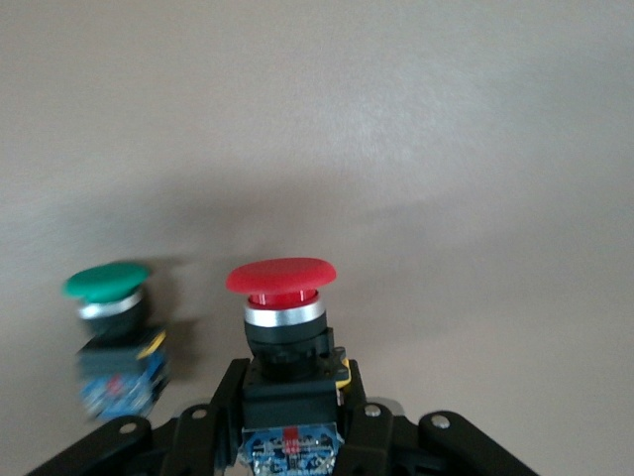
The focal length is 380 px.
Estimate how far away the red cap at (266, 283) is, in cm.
14.2
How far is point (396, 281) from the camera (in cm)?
22.2
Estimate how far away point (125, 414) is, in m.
0.205
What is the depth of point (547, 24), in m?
0.197
